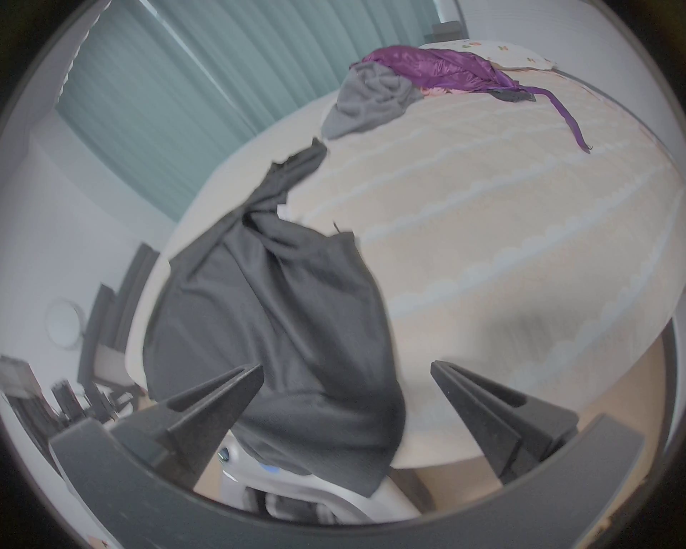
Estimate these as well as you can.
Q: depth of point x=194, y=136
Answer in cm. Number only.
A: 111.2
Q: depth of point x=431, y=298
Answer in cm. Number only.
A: 12.7
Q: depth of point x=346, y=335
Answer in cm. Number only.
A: 13.7
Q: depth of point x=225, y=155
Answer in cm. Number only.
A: 134.0
